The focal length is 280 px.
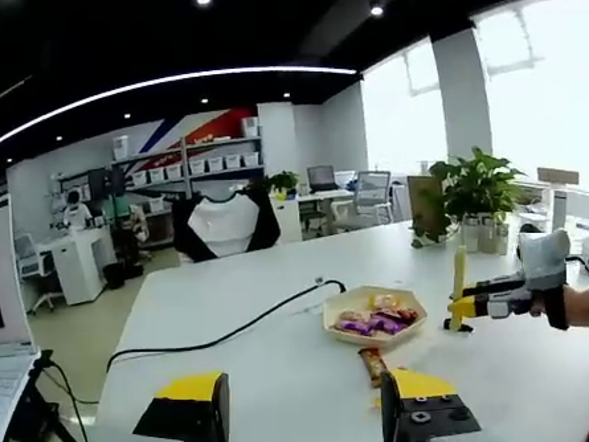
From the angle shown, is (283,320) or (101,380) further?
(101,380)

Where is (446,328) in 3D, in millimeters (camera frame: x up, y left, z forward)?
(-198, -289, 441)

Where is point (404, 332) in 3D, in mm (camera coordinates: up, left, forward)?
(-189, -189, 424)

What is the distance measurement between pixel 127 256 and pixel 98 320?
150.9cm

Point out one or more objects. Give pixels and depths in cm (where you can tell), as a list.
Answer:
- white table [248,400]: 33.8 cm
- wrapped snack [372,364]: 37.5 cm
- black cable [234,332]
- cream tray [340,320]: 50.7 cm

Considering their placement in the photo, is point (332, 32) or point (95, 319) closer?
point (95, 319)

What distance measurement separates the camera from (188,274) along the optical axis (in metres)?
0.934

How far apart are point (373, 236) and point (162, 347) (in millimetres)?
945

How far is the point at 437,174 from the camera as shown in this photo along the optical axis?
3.149 feet

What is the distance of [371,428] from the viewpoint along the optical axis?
0.262m

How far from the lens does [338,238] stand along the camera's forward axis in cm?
119.9

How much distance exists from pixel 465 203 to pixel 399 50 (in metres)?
3.120

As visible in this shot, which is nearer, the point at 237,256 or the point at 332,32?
the point at 237,256

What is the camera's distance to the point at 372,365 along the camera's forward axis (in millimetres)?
371

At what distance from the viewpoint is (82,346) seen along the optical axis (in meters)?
1.629

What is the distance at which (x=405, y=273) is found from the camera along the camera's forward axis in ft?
2.415

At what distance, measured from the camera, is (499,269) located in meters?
0.654

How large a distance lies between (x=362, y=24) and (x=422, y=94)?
1129 mm
